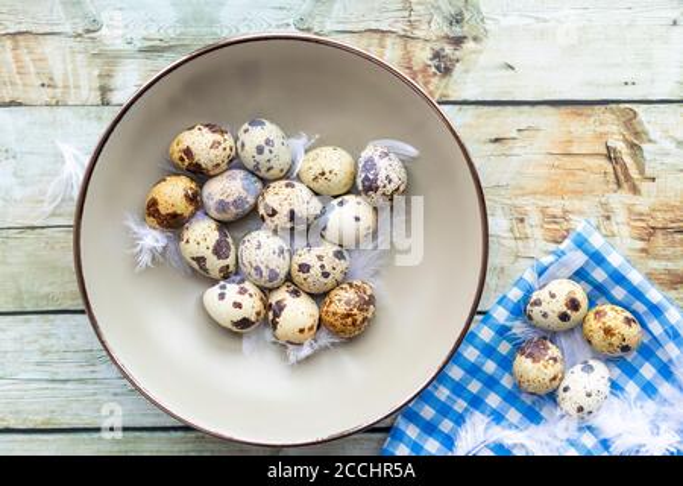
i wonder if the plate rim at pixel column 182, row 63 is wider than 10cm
yes
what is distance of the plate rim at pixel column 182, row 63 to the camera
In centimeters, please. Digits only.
66.0
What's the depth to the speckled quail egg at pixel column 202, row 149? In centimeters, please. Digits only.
66.9
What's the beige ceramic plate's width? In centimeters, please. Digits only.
20.4
